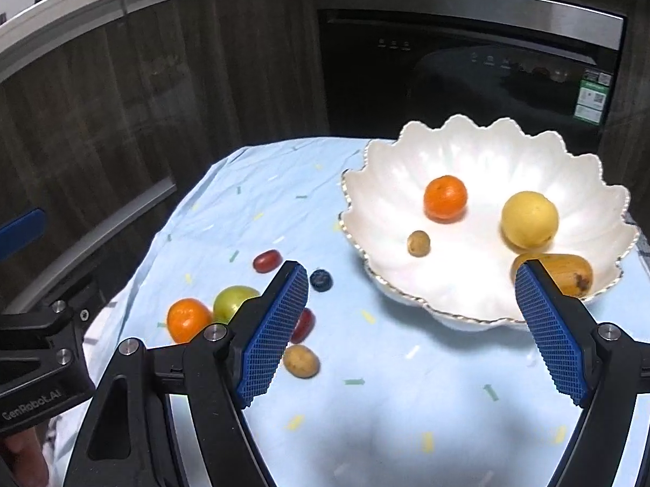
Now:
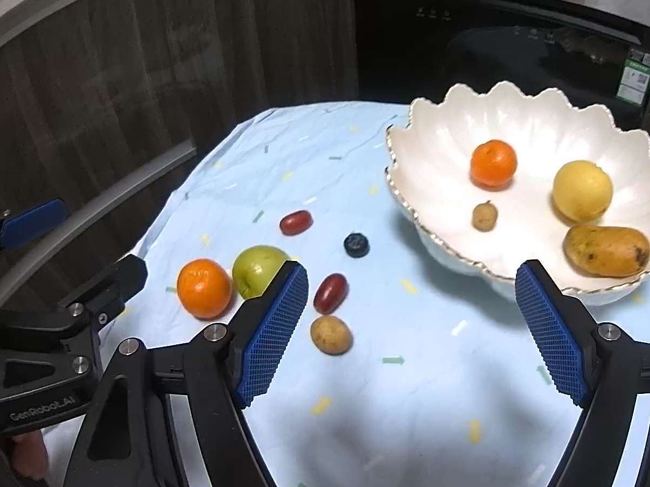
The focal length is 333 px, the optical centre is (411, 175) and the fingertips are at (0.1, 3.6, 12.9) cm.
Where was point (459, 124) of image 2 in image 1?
[414, 160]
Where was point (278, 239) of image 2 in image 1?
[252, 277]
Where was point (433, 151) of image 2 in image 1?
[389, 188]
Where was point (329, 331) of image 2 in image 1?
[298, 358]
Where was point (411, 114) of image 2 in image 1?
[366, 156]
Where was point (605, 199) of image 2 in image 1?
[550, 228]
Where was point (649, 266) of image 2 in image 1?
[590, 291]
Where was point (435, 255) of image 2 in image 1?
[384, 291]
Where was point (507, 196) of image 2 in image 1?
[459, 227]
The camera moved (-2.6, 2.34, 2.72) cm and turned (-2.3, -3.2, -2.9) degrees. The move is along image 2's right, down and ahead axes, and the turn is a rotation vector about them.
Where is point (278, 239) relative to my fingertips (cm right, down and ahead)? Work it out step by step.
In image 1: (252, 277)
Lens distortion: too large to triangulate
Depth by eye ~ 27.3 cm
Right of the camera ~ -11.7 cm
Down from the camera ~ 5.6 cm
Offset = (right, down, depth) - fingertips = (-11.7, 5.6, 27.3) - (0.1, 3.6, 12.9) = (-11.8, 2.0, 14.4) cm
Between the fingers? no
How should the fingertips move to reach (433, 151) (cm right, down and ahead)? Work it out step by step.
In image 1: (389, 188)
Lens distortion: small
With the camera's turn undone = (389, 188) rotated by (2.3, 3.2, 2.9) degrees = (407, 174)
Disparity in x = 407 - 433 = -26 px
Pixels from centre = 407 - 411 = -4 px
Depth = (focal length * move right - pixels from centre * move ahead) / disparity = (333 * (-2.6) - (-4) * 2.72) / (-26) = (-865.8 - (-10.88)) / (-26) = -854.92 / (-26) = 32.9 cm
Right of the camera = (x - centre x) * depth / focal length = (433 - 411) * 32.9 / 333 = 2.2 cm
Down from the camera = (y - centre y) * depth / focal length = (151 - 175) * 32.9 / 333 = -2.4 cm
Offset = (right, down, depth) - fingertips = (2.2, -2.4, 32.9) - (0.1, 3.6, 12.9) = (2.1, -6.0, 20.0) cm
Between the fingers? no
